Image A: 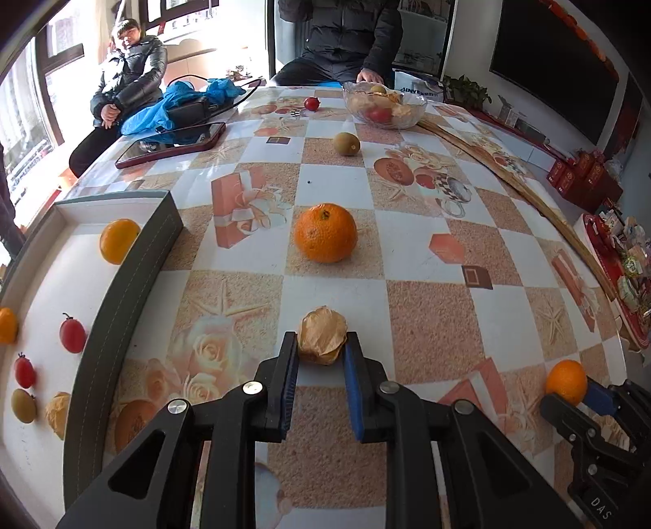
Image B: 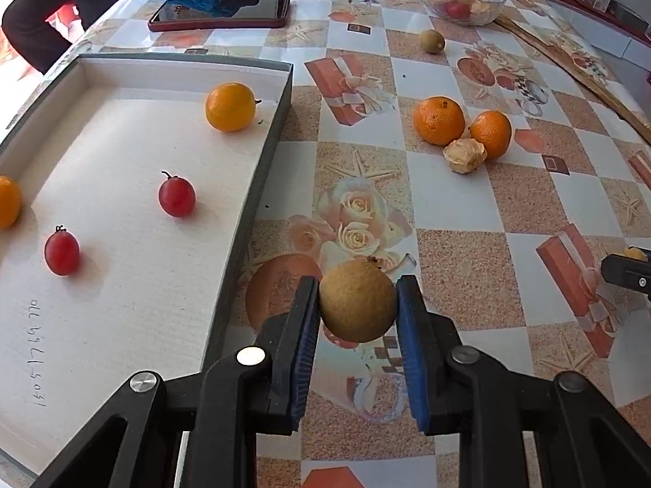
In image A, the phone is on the left.
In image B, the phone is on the left.
